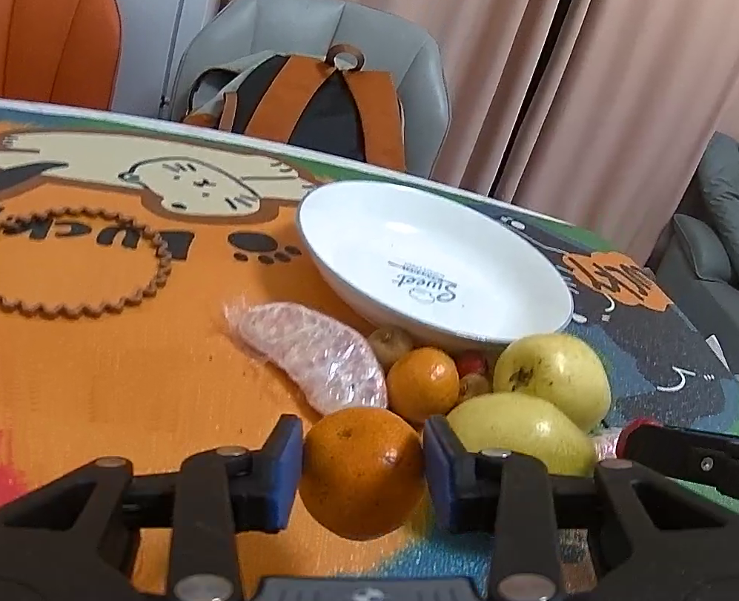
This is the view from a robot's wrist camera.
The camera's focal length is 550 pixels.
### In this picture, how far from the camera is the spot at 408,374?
That's 27.4cm.

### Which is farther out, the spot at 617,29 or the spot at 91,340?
The spot at 617,29 is the more distant one.

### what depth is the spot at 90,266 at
Approximately 31.1cm.

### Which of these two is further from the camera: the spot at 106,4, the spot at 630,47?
The spot at 630,47 is farther.

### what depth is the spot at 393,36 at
The spot at 393,36 sits about 90.5cm away.

